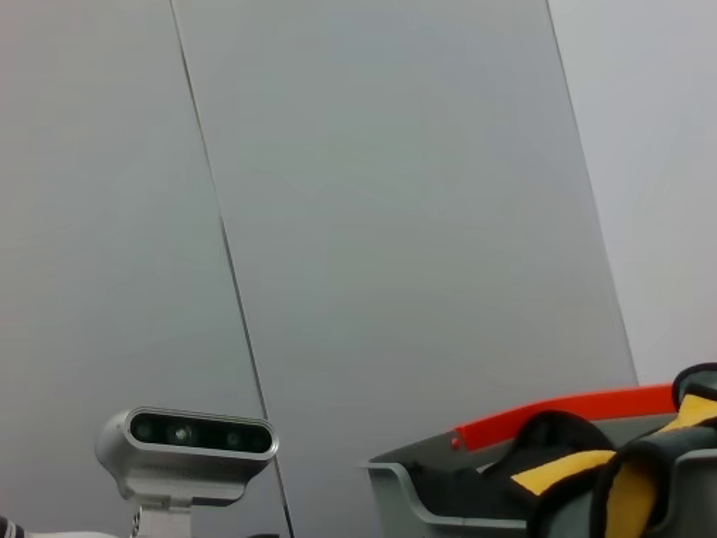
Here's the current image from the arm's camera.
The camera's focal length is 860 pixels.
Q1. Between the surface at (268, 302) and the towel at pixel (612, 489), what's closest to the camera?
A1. towel at pixel (612, 489)

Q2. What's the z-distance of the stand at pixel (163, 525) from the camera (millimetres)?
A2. 417

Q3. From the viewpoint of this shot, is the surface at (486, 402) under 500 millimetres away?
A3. No

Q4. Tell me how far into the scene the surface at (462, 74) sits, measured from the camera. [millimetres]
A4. 872

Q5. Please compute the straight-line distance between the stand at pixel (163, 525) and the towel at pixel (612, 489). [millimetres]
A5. 216

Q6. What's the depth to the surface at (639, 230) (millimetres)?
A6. 870

